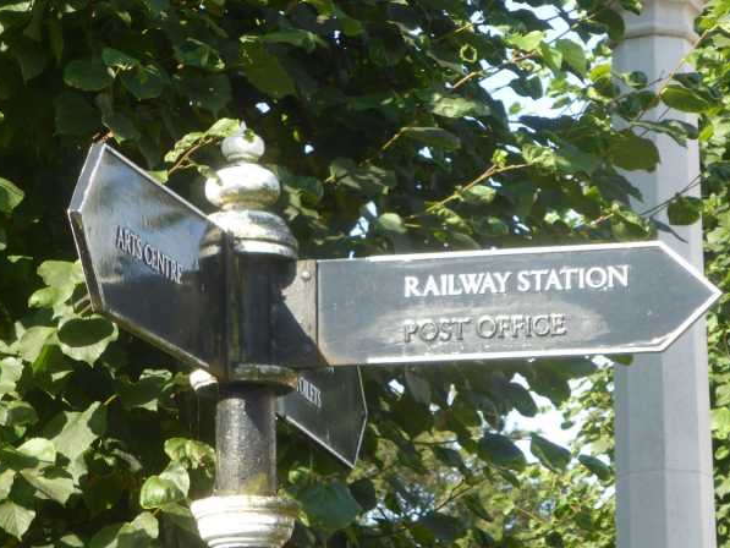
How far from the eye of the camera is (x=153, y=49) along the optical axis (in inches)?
147

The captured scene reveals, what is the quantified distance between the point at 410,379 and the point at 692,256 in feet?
8.40

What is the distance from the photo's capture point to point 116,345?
11.6 feet

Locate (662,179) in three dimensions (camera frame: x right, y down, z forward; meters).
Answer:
(1.08, -0.34, 5.92)

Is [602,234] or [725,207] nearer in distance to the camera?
[602,234]

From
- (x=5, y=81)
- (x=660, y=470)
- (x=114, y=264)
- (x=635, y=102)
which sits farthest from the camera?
(x=660, y=470)

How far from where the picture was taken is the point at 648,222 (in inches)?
172

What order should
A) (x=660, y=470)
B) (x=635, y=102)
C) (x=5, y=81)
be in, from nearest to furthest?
1. (x=5, y=81)
2. (x=635, y=102)
3. (x=660, y=470)

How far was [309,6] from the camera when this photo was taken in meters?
4.05

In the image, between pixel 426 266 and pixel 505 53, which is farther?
pixel 505 53

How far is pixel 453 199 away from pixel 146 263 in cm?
194

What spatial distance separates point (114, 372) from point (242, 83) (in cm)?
96

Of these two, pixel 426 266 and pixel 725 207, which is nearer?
pixel 426 266

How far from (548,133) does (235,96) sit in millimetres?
793

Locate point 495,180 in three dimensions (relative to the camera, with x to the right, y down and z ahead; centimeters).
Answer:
(34, -24, 422)

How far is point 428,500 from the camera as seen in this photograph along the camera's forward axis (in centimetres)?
426

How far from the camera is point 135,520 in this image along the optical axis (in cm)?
326

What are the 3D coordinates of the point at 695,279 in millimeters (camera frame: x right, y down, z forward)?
(461, 8, 2275)

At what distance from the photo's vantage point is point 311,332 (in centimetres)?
235

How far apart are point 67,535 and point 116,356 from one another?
0.39m

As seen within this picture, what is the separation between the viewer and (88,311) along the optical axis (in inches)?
128

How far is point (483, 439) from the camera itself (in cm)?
416

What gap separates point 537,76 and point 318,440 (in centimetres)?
209
